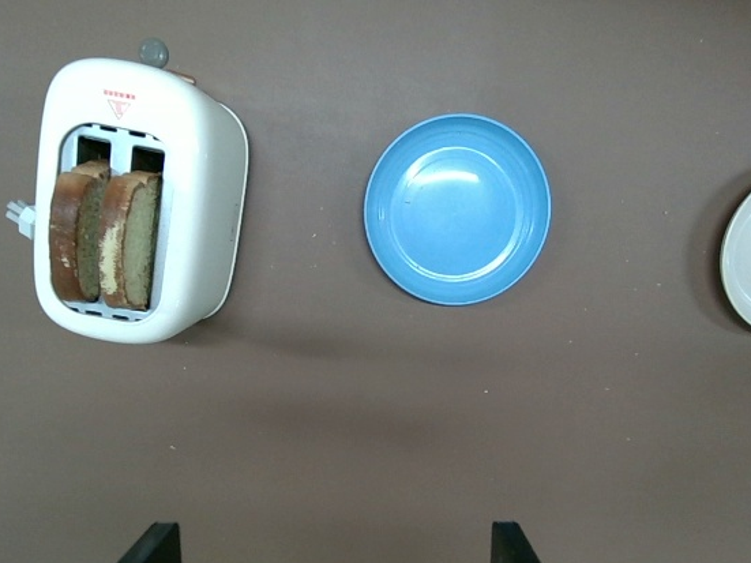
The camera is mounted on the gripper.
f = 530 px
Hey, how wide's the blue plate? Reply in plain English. It's about 7.8 inches across.
